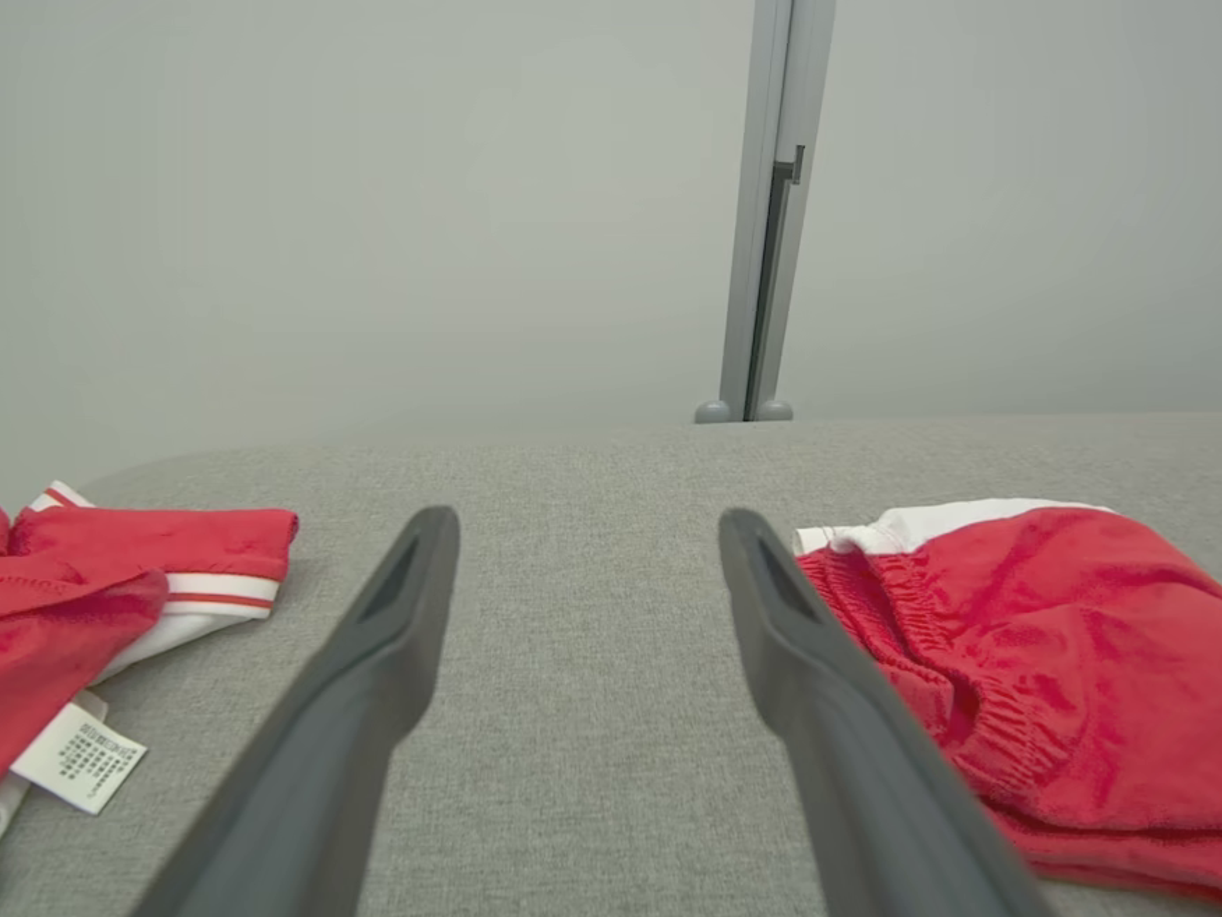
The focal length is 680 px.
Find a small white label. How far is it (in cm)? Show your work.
Pixel: (81, 757)
Edges: (40, 734), (119, 784)
Span in pixels = sqrt((119 - 40)^2 + (784 - 734)^2) = 93 px
True span ≈ 3.0 cm
Depth = focal length * true span / span in pixels = 680 * 3.0 / 93 = 21.9 cm
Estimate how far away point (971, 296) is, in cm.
70.6
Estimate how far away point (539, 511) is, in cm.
35.9
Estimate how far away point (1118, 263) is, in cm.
68.9
